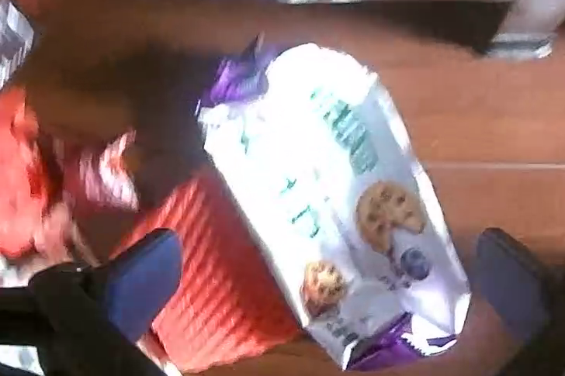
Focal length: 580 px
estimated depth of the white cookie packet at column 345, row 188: 28 centimeters
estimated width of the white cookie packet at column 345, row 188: 9 centimeters
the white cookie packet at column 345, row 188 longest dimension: 16 centimeters
